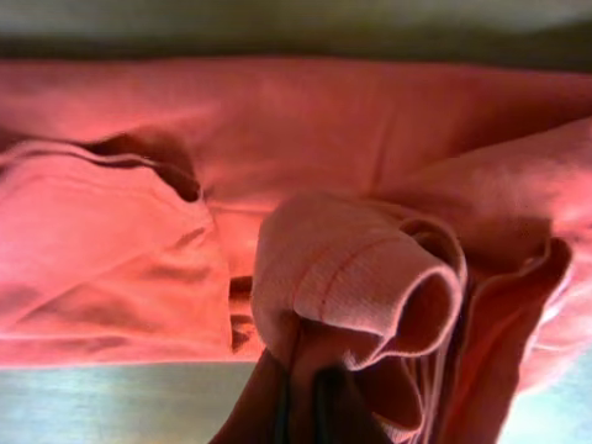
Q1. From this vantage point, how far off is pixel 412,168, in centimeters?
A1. 17.2 centimeters

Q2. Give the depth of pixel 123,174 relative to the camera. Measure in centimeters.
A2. 16.9 centimeters

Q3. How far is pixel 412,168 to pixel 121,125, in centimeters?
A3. 12.2 centimeters

